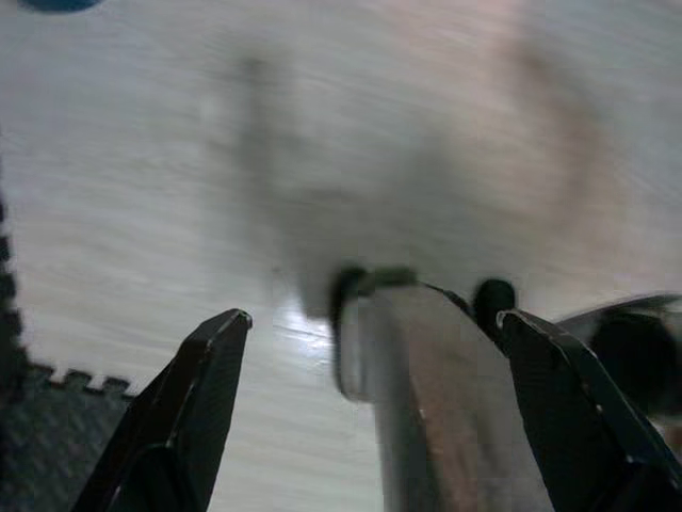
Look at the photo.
how far pixel (330, 274) from the dark foam mat at (43, 427)
47.3 cm
I wonder if the dark foam mat at (43, 427) is further away from the camera than pixel (161, 378). True or false?
true
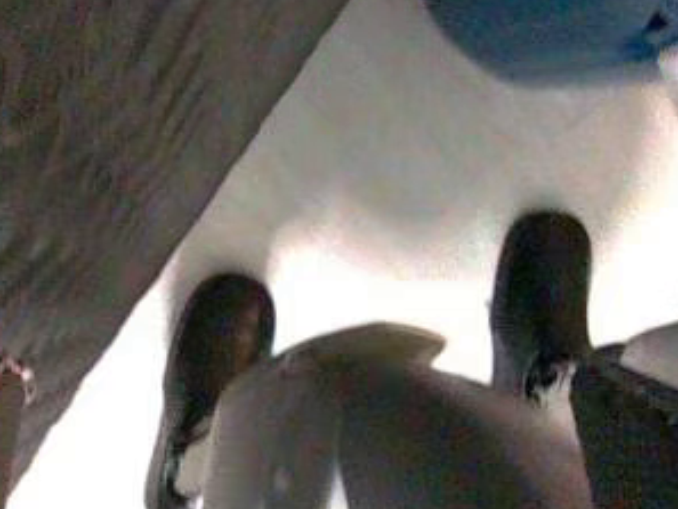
how far pixel (672, 343) from pixel (165, 318)
31.0 cm
I wonder if pixel (5, 453) is further away from the camera than pixel (528, 92). True or false?
false
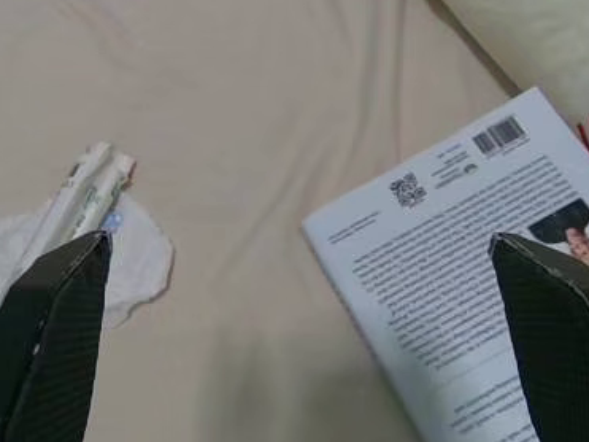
how far the tissue at (142, 258) from the booklet at (442, 272)
15.4 cm
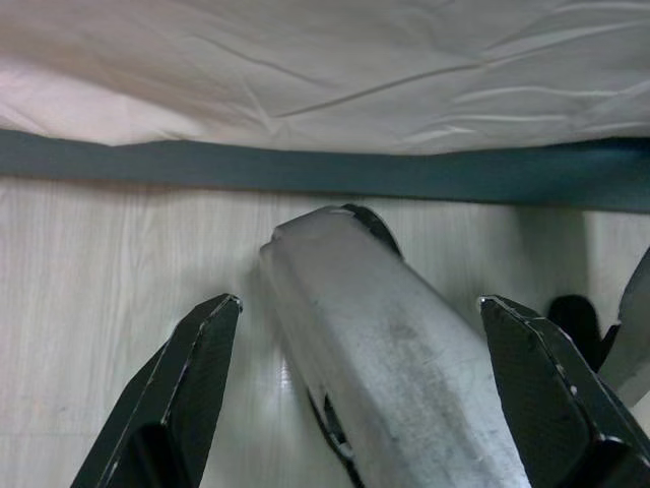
how far pixel (578, 307) from the pale wooden floor at (102, 263)
61.7 cm
